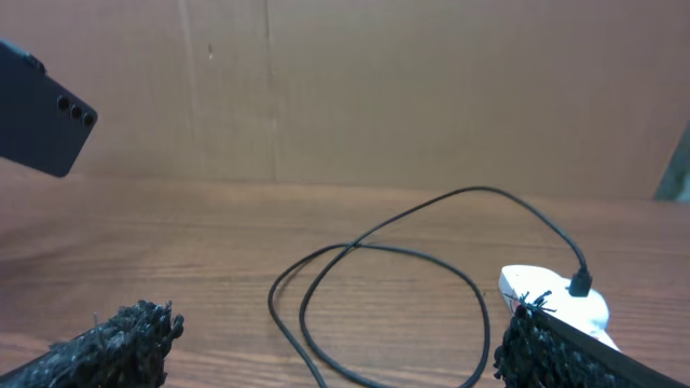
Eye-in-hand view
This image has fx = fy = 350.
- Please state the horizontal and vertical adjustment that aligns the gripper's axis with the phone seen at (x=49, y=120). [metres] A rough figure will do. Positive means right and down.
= (-0.26, +0.00)
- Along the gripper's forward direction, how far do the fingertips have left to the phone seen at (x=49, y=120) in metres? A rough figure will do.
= 0.23
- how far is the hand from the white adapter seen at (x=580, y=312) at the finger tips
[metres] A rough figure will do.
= 0.27
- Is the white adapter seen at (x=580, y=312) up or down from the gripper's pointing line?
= down
